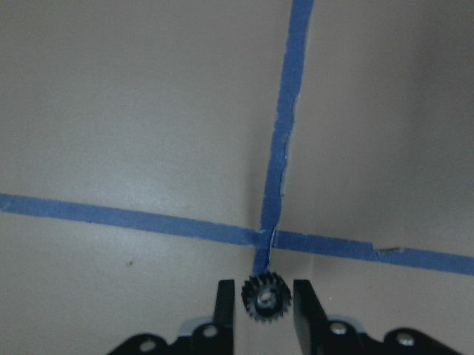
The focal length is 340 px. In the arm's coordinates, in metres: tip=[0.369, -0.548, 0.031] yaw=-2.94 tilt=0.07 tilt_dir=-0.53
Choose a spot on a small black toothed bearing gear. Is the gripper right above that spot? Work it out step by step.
Small black toothed bearing gear: pixel (266, 298)
Going straight down, the gripper lands at: (263, 300)
Error right in the image ≈ 0.001 m
Error up in the image ≈ 0.001 m
Image right, in the arm's axes = (cos(yaw), sin(yaw)) = (cos(-2.94), sin(-2.94)) = (-0.980, -0.200)
Image up, in the arm's axes = (-sin(yaw), cos(yaw)) = (0.200, -0.980)
Move = error right × image right + error up × image up = 0.001 × (-0.980, -0.200) + 0.001 × (0.200, -0.980) = (-0.001, -0.001) m
New position = tip + move = (0.369, -0.548) + (-0.001, -0.001) = (0.368, -0.549) m
Length of the move = √((-0.001)² + (-0.001)²) = 0.001 m
Lined up (within 0.02 m)? 0.001 < 0.02, so yes
